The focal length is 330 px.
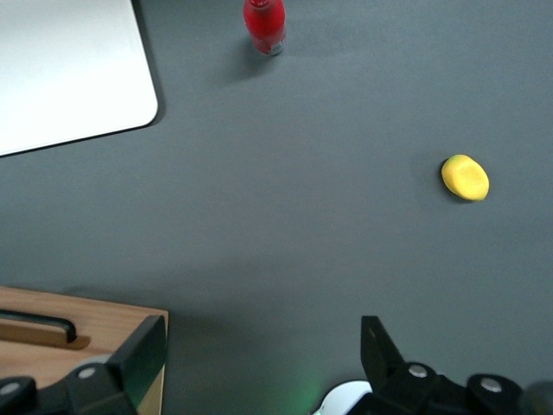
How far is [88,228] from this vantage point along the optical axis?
0.594 metres

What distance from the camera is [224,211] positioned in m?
0.586

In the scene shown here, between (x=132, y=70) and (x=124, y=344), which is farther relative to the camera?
(x=132, y=70)

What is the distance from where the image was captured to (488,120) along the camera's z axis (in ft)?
1.798

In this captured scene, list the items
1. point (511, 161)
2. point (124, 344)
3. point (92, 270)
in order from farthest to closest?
point (92, 270), point (511, 161), point (124, 344)

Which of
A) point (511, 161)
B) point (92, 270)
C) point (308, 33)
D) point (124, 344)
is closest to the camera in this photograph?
point (124, 344)

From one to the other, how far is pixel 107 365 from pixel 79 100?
0.571 metres

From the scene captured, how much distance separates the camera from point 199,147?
22.17 inches

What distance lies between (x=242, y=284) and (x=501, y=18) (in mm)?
611

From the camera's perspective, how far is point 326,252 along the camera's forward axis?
60.0cm

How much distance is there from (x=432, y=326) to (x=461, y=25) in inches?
20.63

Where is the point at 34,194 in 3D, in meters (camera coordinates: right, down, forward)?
(-0.434, -0.023, 0.583)

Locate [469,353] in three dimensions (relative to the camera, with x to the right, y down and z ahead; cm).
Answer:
(36.7, 28.2, 64.0)

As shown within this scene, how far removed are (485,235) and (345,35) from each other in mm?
422

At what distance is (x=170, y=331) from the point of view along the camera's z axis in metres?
0.636

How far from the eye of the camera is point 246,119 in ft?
1.813

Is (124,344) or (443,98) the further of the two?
(443,98)

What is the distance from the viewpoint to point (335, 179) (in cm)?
57.2

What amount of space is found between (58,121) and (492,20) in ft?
2.371

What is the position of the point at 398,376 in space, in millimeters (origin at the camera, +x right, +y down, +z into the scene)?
(33, 48, 93)

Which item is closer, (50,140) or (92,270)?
(50,140)

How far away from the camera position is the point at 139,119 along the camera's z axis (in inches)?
21.75

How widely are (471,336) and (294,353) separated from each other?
13.42 inches
